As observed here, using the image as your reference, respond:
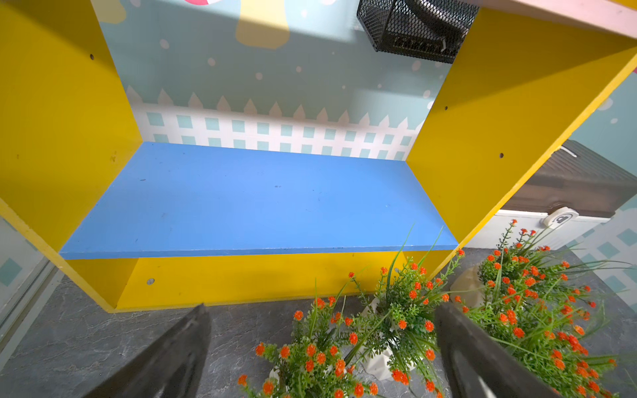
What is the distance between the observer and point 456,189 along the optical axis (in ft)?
1.124

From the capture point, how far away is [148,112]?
0.504 m

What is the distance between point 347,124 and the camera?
0.609m

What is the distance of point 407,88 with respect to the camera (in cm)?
57.6

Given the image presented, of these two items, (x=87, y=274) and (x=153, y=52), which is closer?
(x=87, y=274)

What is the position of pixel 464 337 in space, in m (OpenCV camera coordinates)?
(0.046, 0.044, 0.071)

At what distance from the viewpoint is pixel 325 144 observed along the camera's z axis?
0.637 m

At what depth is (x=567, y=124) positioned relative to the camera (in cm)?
21.6

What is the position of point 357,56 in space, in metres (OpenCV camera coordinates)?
(0.083, -0.291, 0.507)

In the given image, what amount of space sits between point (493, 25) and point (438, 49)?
0.251 ft

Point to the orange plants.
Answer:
(406, 309)

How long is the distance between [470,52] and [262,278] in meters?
0.463

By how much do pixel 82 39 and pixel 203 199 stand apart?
0.202m

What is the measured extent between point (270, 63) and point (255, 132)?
0.160 m

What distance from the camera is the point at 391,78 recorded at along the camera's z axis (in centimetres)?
55.1

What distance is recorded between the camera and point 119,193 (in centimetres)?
28.7

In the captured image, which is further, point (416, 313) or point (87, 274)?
point (87, 274)

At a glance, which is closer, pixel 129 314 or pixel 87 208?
pixel 87 208
